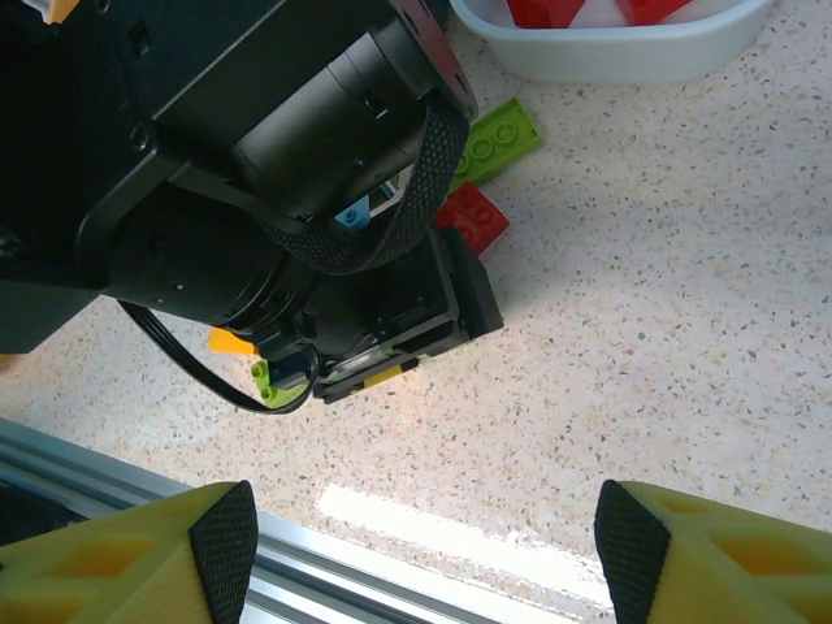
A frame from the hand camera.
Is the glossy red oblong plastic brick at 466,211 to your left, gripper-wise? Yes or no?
no
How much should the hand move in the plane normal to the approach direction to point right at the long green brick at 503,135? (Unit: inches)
right: 1.9 inches; up: 1.4 inches
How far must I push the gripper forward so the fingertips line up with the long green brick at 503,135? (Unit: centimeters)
~24.7 centimeters
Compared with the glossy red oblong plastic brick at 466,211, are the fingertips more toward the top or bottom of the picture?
bottom
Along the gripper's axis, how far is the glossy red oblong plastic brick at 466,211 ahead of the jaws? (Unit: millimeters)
~221 millimeters
